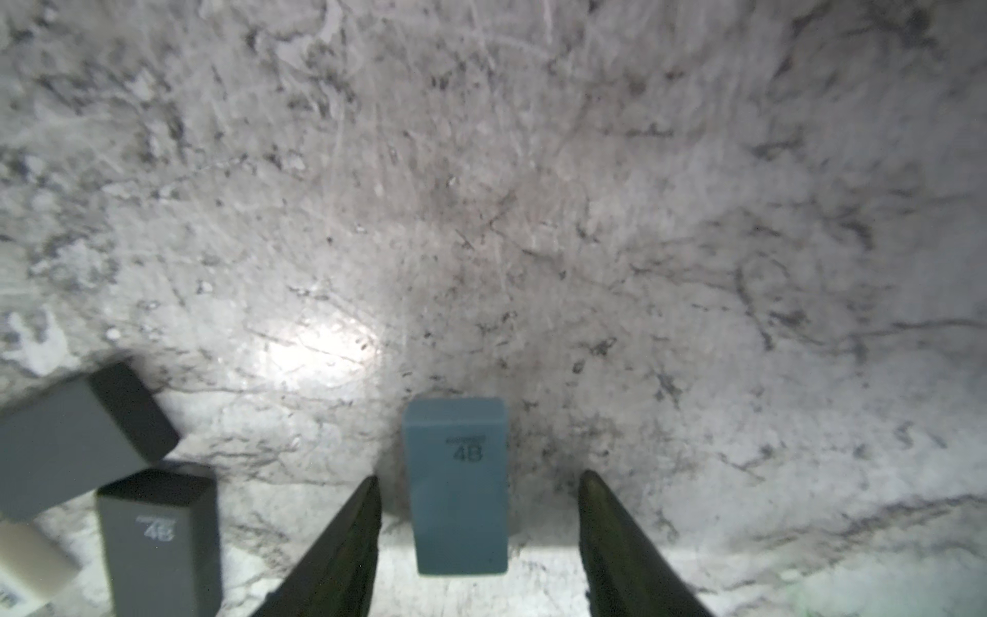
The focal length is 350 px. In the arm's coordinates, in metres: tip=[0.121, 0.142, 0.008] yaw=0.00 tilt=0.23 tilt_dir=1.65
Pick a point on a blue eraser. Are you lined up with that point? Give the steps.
Blue eraser: pixel (456, 486)
Spot straight below the gripper: (483, 497)
Error right in the image ~ -0.007 m
Error up in the image ~ 0.010 m
Image right, in the arm's axes = (cos(yaw), sin(yaw)) = (cos(0.00), sin(0.00)) = (1.000, 0.000)
Image up, in the arm's axes = (-sin(yaw), cos(yaw)) = (0.000, 1.000)
Move = error right * image right + error up * image up = -0.007 * (1.000, 0.000) + 0.010 * (0.000, 1.000) = (-0.007, 0.010) m
New position = tip + move = (0.121, 0.142) + (-0.007, 0.010) = (0.114, 0.152) m
Distance to move = sqrt((-0.007)**2 + 0.010**2) = 0.012 m
Lined up (within 0.02 m)? 0.012 < 0.02, so yes
